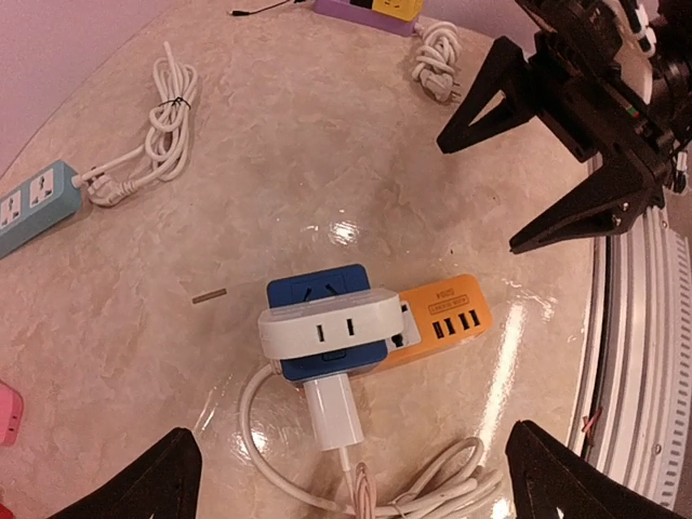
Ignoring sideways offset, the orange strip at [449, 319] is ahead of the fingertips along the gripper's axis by 167 millimetres.
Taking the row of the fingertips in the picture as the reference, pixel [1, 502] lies below it.
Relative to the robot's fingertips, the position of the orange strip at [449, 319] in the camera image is higher.
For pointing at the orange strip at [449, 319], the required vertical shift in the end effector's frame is down.
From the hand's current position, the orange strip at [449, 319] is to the right.
